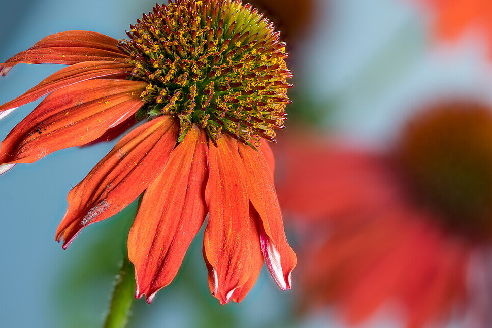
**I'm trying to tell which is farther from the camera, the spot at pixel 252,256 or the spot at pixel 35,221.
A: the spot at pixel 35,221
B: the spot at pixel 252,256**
A: the spot at pixel 35,221

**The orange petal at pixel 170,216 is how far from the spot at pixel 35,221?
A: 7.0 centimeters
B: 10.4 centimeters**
A: 7.0 centimeters

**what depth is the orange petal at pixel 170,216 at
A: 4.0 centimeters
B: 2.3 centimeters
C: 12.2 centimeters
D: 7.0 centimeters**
C: 12.2 centimeters

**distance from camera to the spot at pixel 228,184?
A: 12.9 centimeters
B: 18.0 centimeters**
A: 12.9 centimeters

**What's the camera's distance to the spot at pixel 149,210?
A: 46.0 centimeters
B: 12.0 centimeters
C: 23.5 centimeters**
B: 12.0 centimeters

